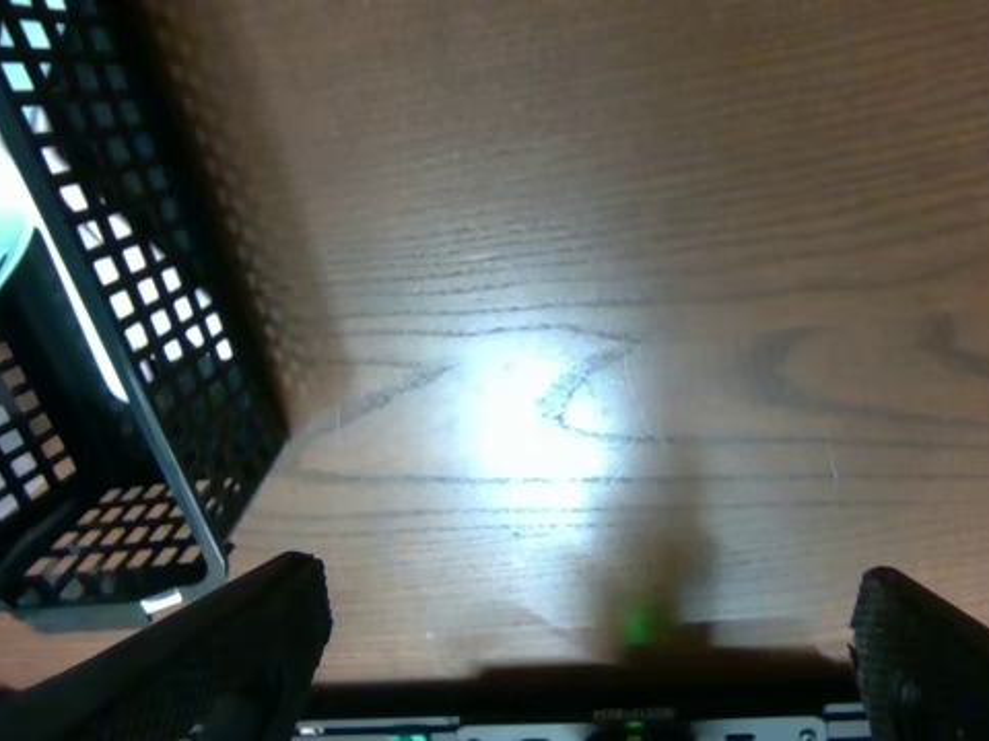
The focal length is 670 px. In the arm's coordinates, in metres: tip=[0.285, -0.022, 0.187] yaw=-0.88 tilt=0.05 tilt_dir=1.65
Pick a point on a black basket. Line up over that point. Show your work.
Black basket: at (93, 486)
Spot straight below the gripper: (609, 264)
Error right in the image ~ -0.252 m
Error up in the image ~ -0.112 m
Image right, in the arm's axes = (cos(yaw), sin(yaw)) = (cos(-0.88), sin(-0.88)) = (0.637, -0.771)
Image up, in the arm's axes = (-sin(yaw), cos(yaw)) = (0.771, 0.637)
Move = error right * image right + error up * image up = -0.252 * (0.637, -0.771) + (-0.112) * (0.771, 0.637) = (-0.247, 0.123) m
Target = tip + move = (0.285, -0.022) + (-0.247, 0.123) = (0.038, 0.101) m
Distance to move = sqrt((-0.247)**2 + 0.123**2) = 0.276 m
Lined up before the move (within 0.02 m)? 0.276 >= 0.02, so no
